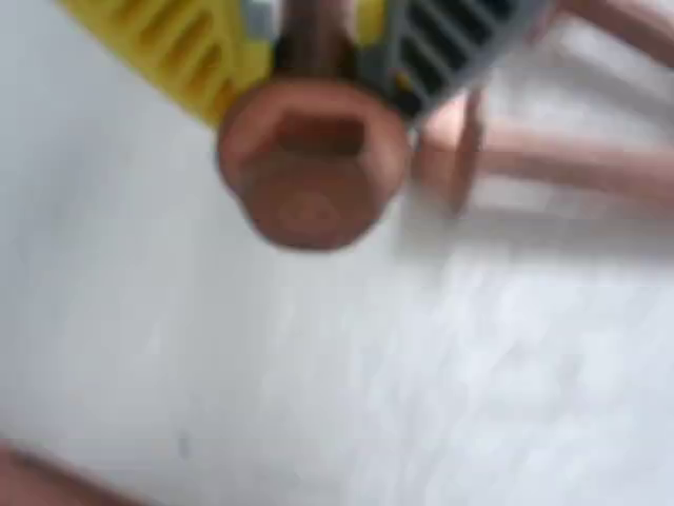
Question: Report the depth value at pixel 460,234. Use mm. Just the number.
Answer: 160

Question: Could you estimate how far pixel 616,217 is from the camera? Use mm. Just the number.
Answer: 157

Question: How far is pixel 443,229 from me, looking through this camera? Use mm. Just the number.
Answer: 159

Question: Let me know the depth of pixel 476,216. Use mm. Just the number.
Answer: 156

